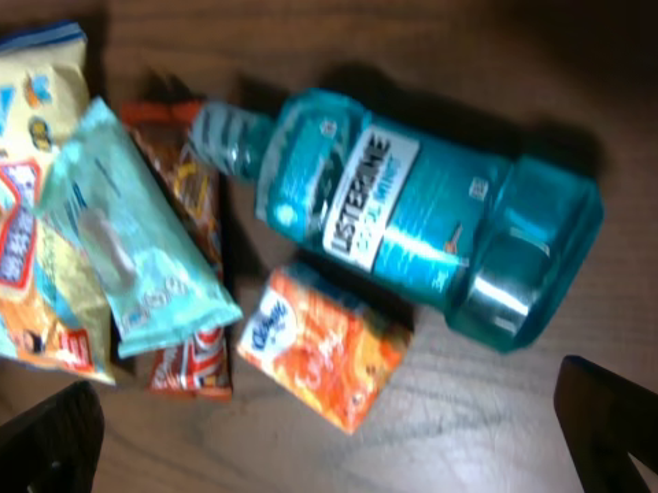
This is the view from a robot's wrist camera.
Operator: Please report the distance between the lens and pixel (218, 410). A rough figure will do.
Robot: Approx. 28 cm.
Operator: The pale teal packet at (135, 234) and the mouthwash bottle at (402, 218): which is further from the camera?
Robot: The pale teal packet.
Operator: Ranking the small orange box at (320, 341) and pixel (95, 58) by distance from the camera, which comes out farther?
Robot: Pixel (95, 58).
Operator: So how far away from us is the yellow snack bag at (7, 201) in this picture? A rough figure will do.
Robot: Approx. 28 cm.
